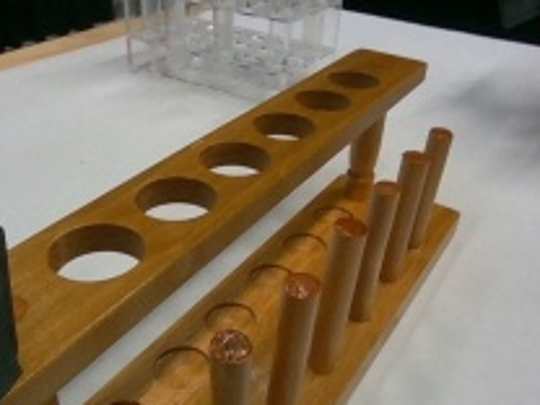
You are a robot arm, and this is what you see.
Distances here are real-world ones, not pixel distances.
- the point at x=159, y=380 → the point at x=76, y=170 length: 18.9 cm
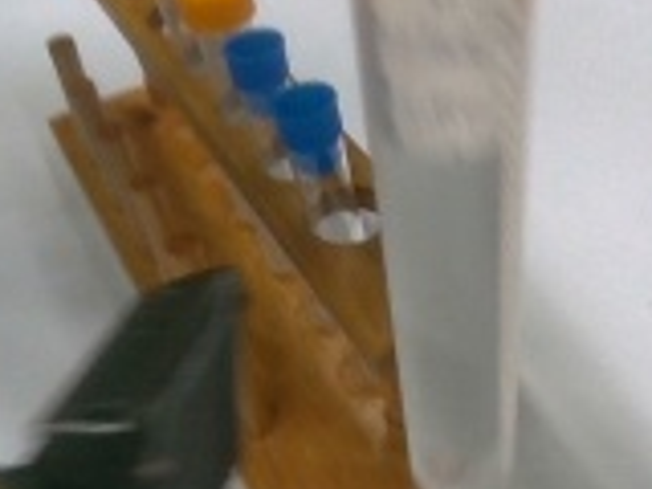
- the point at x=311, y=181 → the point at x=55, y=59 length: 15.0 cm
